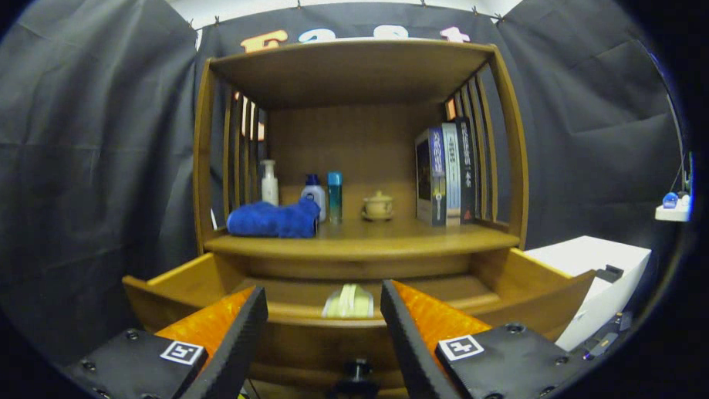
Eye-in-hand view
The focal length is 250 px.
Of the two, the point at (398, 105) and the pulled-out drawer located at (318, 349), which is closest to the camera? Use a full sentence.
Comparing the point at (398, 105) and the pulled-out drawer located at (318, 349), the smaller distance from the camera belongs to the pulled-out drawer located at (318, 349).
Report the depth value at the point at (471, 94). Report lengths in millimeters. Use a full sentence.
From the lens, the point at (471, 94) is about 512 mm away.
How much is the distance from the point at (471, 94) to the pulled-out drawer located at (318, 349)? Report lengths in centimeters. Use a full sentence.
The distance separating the point at (471, 94) and the pulled-out drawer located at (318, 349) is roughly 62.9 cm.
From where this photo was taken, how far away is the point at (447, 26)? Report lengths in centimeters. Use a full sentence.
The point at (447, 26) is at a depth of 114.1 cm.
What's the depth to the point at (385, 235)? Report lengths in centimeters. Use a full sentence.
Seen from the camera, the point at (385, 235) lies at a depth of 48.7 cm.
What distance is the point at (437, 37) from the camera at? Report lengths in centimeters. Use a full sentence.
From the lens, the point at (437, 37) is about 114.2 cm away.
